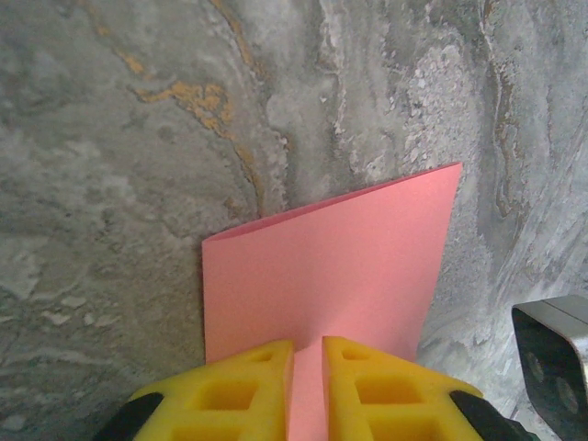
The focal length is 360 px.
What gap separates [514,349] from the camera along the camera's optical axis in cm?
34.9

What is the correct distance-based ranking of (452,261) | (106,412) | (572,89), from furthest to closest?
(572,89), (452,261), (106,412)

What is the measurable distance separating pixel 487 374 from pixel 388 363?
28.3 centimetres

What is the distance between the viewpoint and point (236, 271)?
70mm

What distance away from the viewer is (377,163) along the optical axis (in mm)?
91

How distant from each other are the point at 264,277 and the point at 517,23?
0.117 m

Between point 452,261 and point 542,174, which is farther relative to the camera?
point 542,174

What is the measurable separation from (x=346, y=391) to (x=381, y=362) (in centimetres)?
1.4

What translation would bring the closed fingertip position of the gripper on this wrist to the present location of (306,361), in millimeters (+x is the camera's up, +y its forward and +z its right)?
(-4, 6, 1)

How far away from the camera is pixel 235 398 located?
7.1 centimetres

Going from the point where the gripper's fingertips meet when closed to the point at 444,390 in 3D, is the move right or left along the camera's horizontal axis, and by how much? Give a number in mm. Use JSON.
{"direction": "right", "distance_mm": 24}

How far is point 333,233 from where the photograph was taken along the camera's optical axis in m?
0.087

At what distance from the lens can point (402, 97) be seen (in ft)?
0.291

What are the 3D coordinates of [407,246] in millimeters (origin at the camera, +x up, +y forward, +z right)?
(-8, 117, 35)

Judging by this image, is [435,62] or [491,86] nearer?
[435,62]

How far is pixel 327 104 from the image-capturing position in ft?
0.237

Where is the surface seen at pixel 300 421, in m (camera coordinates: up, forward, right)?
(-0.062, 0.111, 0.001)

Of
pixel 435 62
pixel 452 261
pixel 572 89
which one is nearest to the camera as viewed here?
pixel 435 62

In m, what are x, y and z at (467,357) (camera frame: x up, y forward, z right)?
(-0.087, 0.228, 0.108)

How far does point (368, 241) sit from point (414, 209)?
0.071 feet

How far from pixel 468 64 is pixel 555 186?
17.4 cm

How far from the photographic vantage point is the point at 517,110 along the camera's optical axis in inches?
5.61

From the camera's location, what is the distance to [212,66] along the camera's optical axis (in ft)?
0.177

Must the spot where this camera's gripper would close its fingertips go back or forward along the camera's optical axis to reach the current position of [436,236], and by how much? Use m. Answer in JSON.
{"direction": "forward", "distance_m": 0.037}

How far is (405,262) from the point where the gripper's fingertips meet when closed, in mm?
48

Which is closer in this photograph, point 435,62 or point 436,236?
point 435,62
